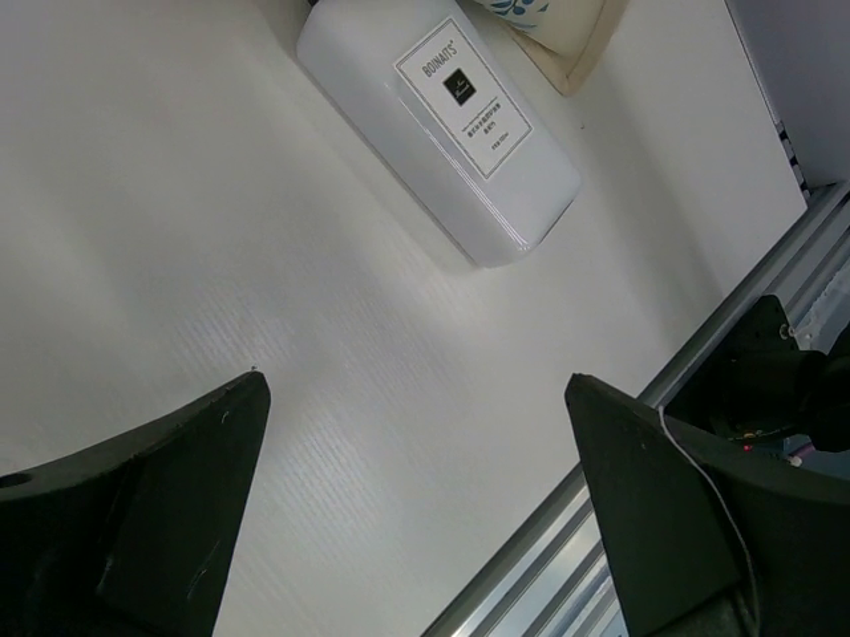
What is the projected distance from the fingertips to the shiny white rectangular bottle at column 408, row 69 along the approach direction? Measure in cm.
Answer:
approx. 18 cm
